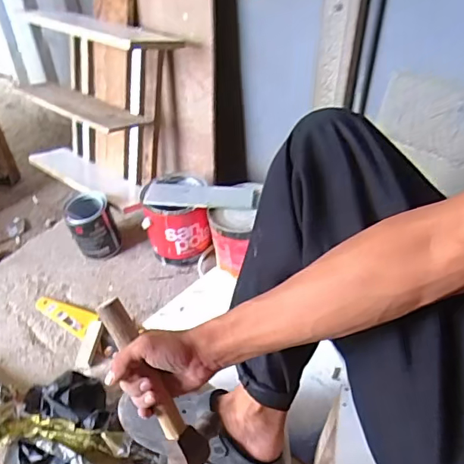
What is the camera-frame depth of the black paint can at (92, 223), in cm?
116.6
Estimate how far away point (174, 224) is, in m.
1.044
